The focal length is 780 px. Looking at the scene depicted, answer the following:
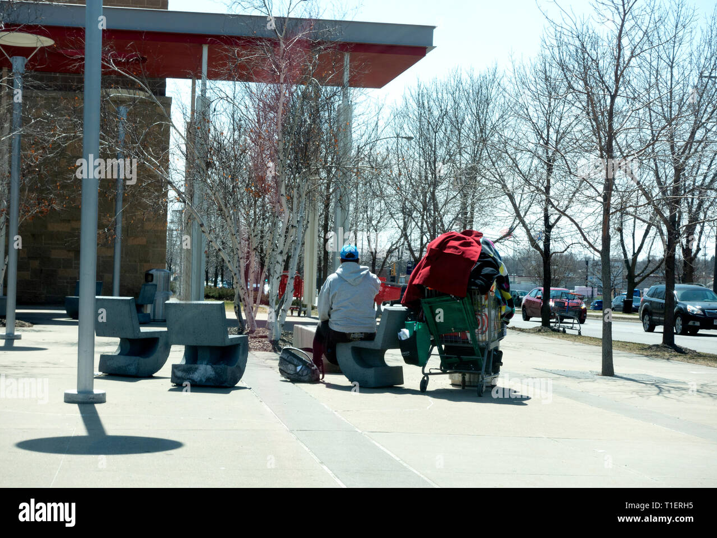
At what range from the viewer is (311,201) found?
19.4m

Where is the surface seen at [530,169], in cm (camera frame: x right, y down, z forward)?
(456, -264, 2073)

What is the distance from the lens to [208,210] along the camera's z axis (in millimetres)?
20144

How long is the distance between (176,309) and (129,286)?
20862 millimetres

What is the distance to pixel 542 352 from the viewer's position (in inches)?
702

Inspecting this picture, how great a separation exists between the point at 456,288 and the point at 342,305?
164 centimetres

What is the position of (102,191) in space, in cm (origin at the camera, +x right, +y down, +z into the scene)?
(-955, -289, 2919)

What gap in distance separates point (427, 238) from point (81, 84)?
15336mm

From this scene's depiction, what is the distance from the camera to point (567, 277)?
2965 inches

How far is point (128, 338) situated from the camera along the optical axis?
10.5 meters

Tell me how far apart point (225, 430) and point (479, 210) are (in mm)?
21055

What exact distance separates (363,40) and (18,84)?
12.0 meters

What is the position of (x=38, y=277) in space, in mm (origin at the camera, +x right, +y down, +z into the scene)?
(-12025, 328, 29367)

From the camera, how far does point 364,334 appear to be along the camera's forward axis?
1045 cm

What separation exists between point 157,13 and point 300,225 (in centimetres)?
1141

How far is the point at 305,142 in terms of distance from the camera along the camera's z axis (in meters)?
15.5

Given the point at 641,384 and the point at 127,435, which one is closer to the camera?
the point at 127,435

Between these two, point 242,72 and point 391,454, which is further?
point 242,72

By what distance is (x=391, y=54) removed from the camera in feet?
81.1

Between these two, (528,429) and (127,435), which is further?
(528,429)

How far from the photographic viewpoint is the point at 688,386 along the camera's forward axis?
12.3 m

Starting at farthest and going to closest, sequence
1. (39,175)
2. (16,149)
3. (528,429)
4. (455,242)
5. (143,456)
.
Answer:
(39,175) > (16,149) > (455,242) > (528,429) > (143,456)

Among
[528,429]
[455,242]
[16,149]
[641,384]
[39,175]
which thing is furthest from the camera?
[39,175]
